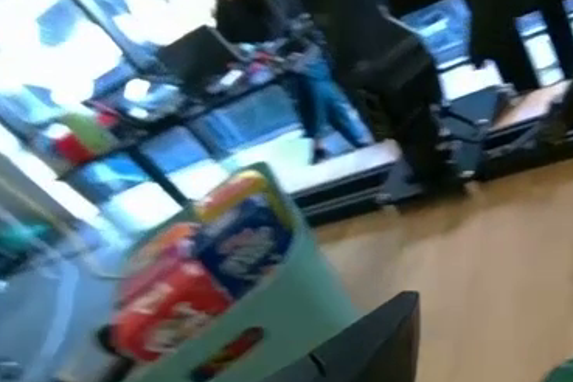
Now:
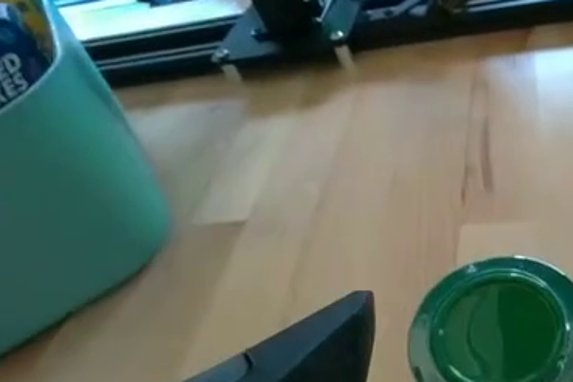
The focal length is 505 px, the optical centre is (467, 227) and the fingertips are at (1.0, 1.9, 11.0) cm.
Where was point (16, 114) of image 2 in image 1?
[284, 276]
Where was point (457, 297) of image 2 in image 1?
out of view
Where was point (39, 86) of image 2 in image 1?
[292, 254]
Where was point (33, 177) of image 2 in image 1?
[288, 311]
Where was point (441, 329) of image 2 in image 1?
out of view
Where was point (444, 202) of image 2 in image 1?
[560, 304]
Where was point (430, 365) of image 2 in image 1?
out of view
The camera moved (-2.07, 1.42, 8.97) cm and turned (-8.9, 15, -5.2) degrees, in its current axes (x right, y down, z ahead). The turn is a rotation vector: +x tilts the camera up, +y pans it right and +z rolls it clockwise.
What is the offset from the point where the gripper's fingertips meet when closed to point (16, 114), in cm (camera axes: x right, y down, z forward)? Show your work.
Match in image 1: (284, 276)
Lens distortion: small
Corrected for the turn = (284, 276) rotated by (8.9, -15, 5.2) degrees = (114, 173)
Shift in x = 114 - 16 = 98 px
Pixels from centre = 114 - 467 = -353 px
Depth = (focal length * move right - pixels from centre * move ahead) / shift = (505 * (-2.07) - (-353) * 8.97) / 98 = (-1045.35 - (-3166.41)) / 98 = 2121.06 / 98 = 21.6 cm
Right of the camera ~ -19.6 cm
Down from the camera ~ -4.9 cm
Offset = (right, down, depth) - fingertips = (-19.6, -4.9, 21.6) - (1.0, 1.9, 11.0) = (-20.6, -6.8, 10.6) cm
Between the fingers? no
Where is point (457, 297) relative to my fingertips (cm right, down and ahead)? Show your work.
Match in image 1: out of view, so can't triangulate
Estimated depth ~ 12.4 cm
Right of the camera = (x - centre x) * depth / focal length = (457 - 467) * 12.4 / 505 = -0.2 cm
Down from the camera = (y - centre y) * depth / focal length = (297 - 227) * 12.4 / 505 = 1.7 cm
Offset = (right, down, depth) - fingertips = (-0.2, 1.7, 12.4) - (1.0, 1.9, 11.0) = (-1.2, -0.2, 1.4) cm
Between the fingers? maybe
